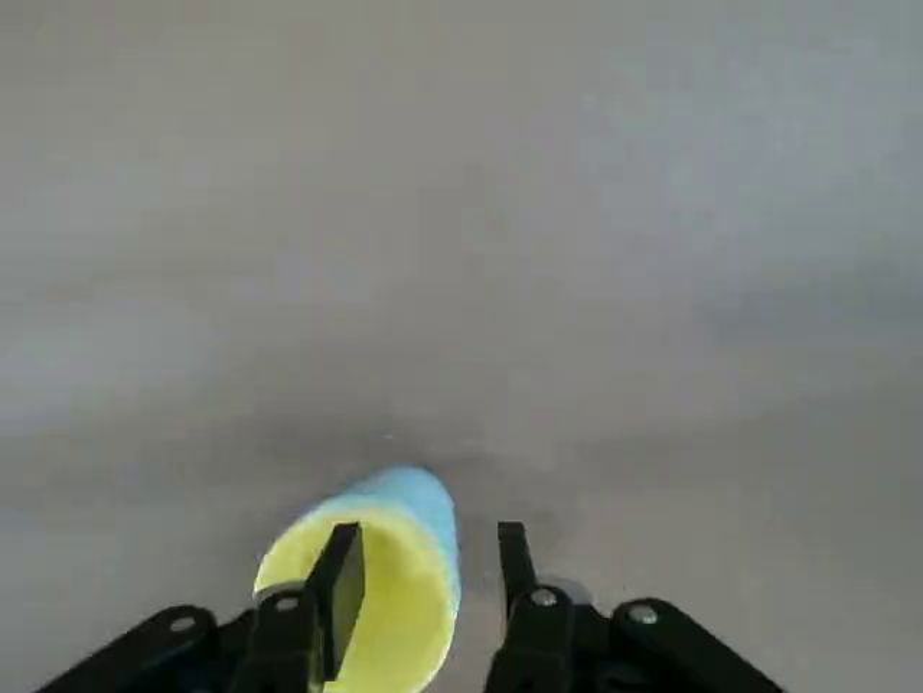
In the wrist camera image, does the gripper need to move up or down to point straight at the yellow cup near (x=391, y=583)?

down

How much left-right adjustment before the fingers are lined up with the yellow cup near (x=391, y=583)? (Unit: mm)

17 left

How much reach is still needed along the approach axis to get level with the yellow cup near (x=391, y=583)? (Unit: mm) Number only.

35

